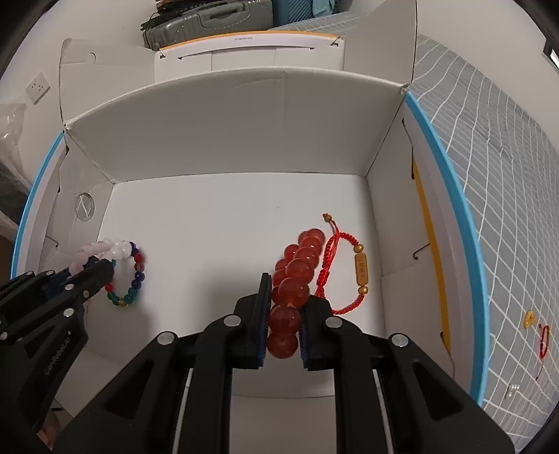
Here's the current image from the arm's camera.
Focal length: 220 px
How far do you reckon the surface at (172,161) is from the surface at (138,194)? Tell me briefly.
approx 6.8 cm

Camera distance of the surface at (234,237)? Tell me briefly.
Depth: 19.9 cm.

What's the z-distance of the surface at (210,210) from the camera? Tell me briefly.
It's 21.0 cm away.

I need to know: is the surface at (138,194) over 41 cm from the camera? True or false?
false

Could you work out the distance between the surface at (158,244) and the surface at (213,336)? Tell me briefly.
Around 17.1 cm.

